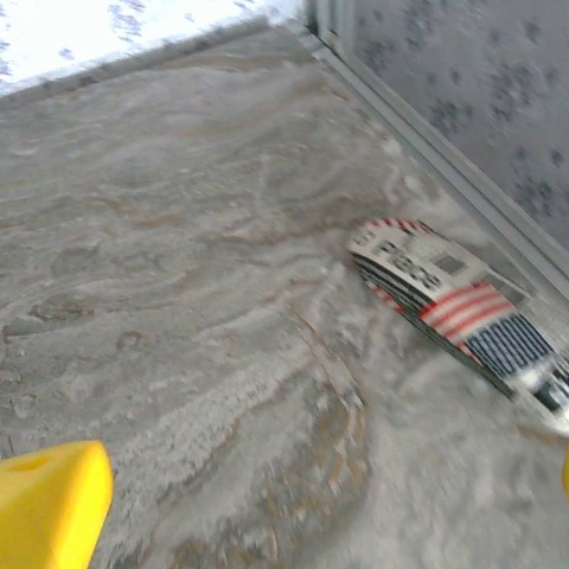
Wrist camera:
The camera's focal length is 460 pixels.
[request] Side of the striped-top car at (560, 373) with respect to the end effector: left or right?
[A] left [B] right
[reply] B
[request] How far in front of the end effector tip, along its axis, is the striped-top car?
[A] 51 mm [B] 111 mm
[reply] B
